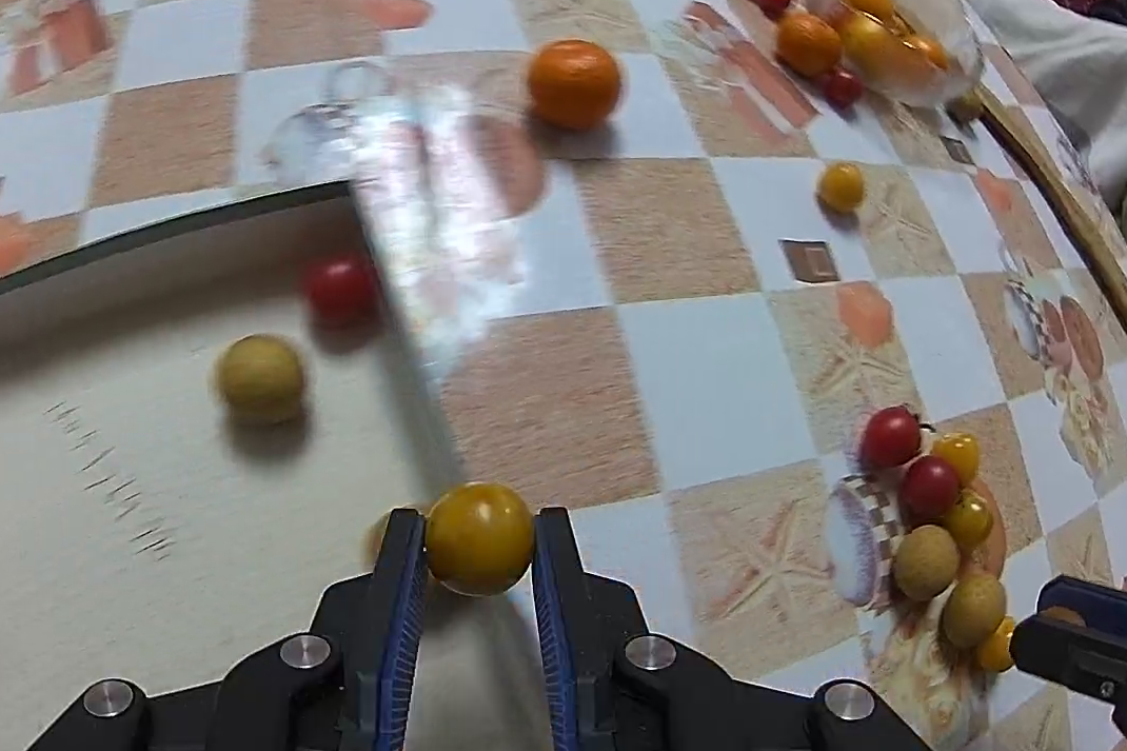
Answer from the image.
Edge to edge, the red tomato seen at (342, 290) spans 2.1 centimeters.
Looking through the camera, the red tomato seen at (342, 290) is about 19.1 centimeters away.
